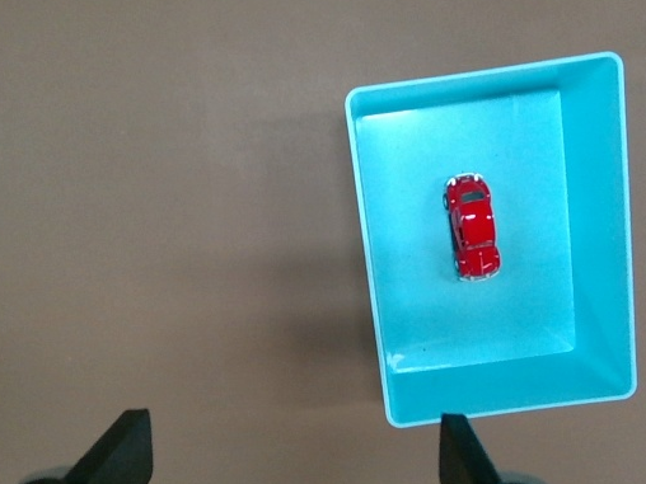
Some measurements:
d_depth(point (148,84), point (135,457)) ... 39 cm
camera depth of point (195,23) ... 52 cm
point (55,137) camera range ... 54 cm
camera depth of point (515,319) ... 55 cm
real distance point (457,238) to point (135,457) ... 43 cm
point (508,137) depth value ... 52 cm
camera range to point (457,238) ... 52 cm
